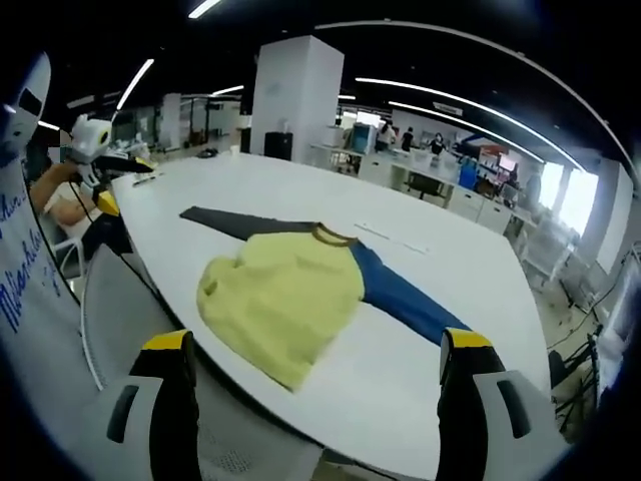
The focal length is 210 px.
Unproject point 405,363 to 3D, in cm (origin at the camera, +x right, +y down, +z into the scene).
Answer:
(14.7, 20.4, 28.7)

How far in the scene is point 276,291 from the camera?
0.402 metres

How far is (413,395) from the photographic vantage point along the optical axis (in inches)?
9.17

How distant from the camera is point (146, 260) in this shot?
0.408 metres

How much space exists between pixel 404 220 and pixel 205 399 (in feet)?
2.725

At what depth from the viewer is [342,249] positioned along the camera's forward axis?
55.6 cm

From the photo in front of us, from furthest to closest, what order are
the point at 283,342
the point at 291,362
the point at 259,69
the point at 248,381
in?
the point at 259,69
the point at 283,342
the point at 291,362
the point at 248,381

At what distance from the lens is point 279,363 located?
27.1 centimetres

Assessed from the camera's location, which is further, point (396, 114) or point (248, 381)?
point (396, 114)

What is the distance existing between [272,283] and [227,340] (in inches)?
6.17

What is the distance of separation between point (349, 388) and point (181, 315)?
307 millimetres

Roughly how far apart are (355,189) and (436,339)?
2.806ft

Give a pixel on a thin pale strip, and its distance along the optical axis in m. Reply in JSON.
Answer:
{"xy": [386, 235], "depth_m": 0.661}

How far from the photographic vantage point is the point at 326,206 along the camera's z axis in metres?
0.801

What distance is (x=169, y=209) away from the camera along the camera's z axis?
0.650 metres

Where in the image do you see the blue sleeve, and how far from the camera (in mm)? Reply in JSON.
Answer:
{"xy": [406, 301], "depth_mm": 410}

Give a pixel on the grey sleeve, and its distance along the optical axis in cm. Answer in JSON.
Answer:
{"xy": [225, 220], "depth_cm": 61.9}

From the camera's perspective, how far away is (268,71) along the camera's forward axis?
2.534 metres

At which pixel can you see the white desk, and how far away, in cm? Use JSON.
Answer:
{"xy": [460, 271], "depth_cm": 53.3}

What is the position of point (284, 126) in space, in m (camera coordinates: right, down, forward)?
(-0.463, -1.666, 2.760)

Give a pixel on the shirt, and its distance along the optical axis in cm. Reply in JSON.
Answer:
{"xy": [285, 296], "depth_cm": 39.3}

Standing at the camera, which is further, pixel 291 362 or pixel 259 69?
pixel 259 69
